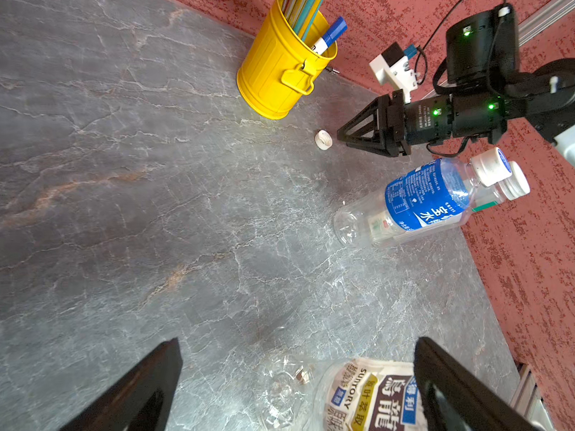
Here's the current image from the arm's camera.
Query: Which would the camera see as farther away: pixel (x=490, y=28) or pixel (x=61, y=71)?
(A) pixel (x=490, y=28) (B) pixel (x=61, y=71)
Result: (A)
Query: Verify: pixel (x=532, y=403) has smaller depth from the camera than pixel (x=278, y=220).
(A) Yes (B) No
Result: (B)
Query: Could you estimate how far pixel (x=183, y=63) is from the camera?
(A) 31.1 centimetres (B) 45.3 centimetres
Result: (A)
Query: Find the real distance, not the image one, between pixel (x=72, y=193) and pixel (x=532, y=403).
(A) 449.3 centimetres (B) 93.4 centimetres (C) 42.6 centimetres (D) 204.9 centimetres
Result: (B)
